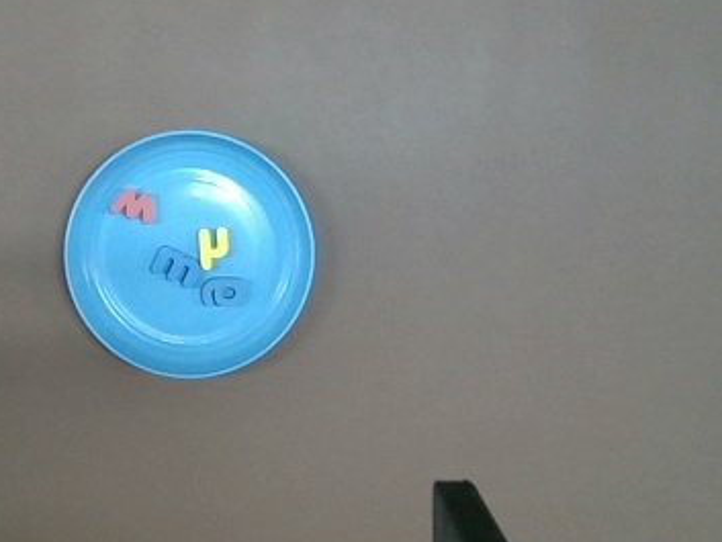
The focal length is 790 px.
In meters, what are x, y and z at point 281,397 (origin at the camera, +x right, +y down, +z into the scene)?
(-0.068, 0.105, 0.669)

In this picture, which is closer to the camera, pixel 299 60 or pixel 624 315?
pixel 299 60

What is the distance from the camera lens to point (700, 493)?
2.430ft

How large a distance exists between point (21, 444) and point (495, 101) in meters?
0.486

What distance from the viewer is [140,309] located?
0.632m

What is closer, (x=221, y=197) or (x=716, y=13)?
(x=221, y=197)

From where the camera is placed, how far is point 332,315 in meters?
0.667

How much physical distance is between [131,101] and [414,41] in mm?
236

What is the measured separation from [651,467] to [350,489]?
0.853 ft

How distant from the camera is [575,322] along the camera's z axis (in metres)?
0.702

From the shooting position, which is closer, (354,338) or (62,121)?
(62,121)

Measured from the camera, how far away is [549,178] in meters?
0.682

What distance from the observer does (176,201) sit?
62.8 centimetres

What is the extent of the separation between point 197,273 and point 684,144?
421 millimetres

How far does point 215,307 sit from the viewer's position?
2.106 ft

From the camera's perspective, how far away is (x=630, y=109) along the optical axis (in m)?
0.686

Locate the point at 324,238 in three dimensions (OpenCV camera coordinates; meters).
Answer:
(-0.032, -0.028, 0.657)

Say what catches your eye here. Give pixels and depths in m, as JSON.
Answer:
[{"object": "blue plate", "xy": [109, 315], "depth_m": 0.623}]
